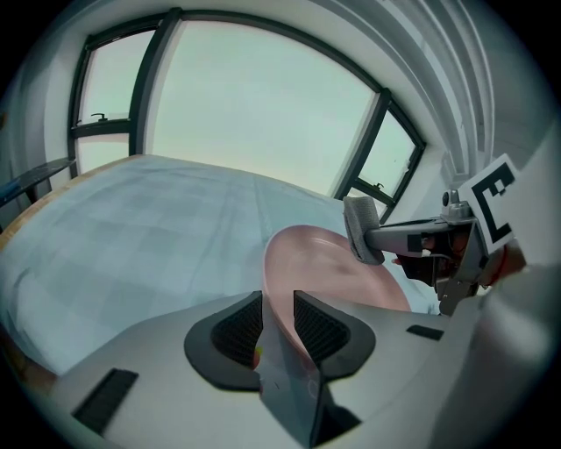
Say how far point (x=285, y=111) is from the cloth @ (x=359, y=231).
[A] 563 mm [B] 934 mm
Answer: [B]
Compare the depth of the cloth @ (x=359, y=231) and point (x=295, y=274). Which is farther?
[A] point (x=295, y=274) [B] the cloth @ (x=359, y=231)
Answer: [A]
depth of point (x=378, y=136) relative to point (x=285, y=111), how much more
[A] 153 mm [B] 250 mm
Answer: [A]
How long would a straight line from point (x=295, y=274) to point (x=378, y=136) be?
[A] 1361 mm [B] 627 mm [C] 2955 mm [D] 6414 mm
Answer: [A]
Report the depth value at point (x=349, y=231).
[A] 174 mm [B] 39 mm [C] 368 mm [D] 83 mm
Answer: [A]
